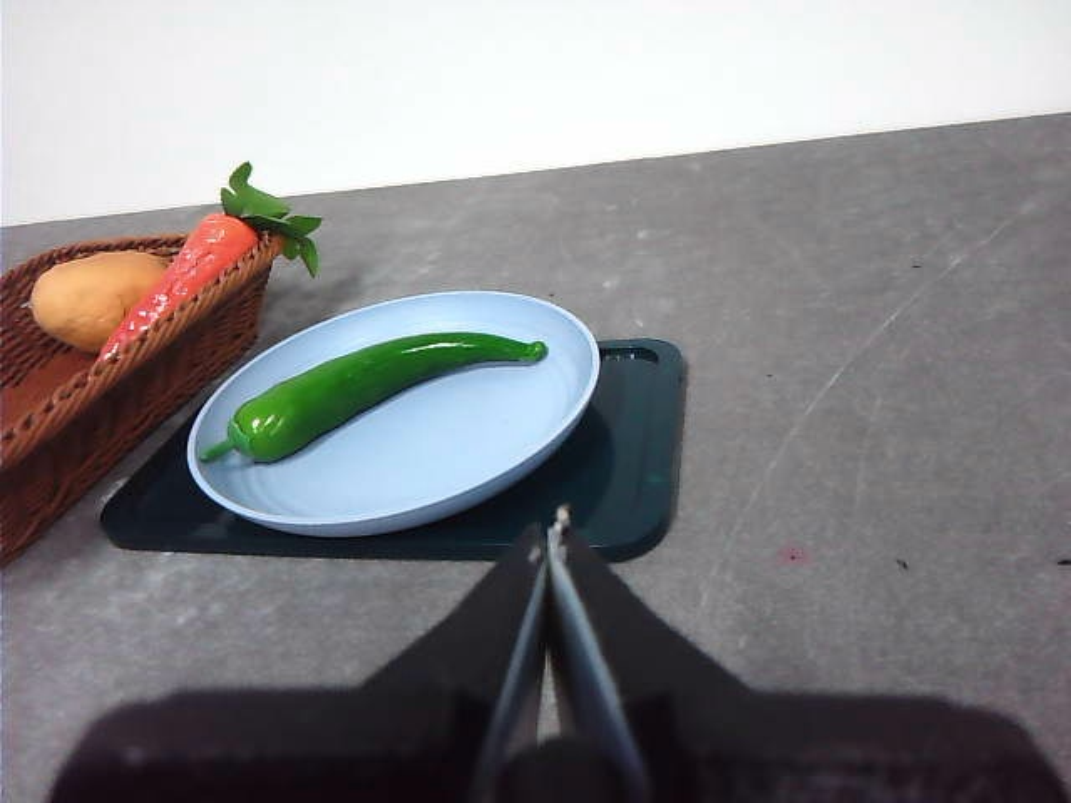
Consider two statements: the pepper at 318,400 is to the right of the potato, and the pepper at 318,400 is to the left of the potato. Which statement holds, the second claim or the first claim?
The first claim.

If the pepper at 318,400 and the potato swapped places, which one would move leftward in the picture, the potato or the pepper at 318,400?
The pepper.

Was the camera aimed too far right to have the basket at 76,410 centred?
Yes.

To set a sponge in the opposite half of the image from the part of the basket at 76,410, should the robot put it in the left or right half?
Right.

